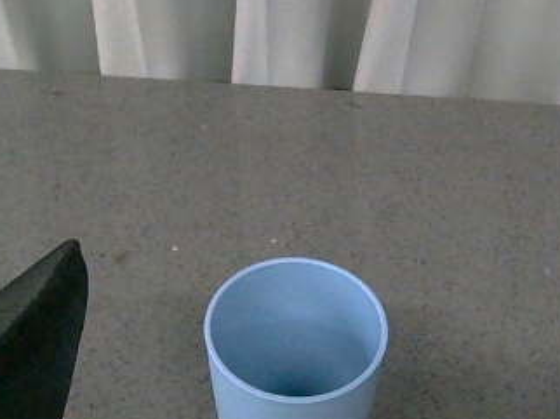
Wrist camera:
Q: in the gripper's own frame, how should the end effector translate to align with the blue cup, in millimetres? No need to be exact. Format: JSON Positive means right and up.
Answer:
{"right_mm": -13, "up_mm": -195}
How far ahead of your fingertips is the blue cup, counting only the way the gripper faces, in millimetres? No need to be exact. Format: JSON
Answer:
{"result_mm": 172}
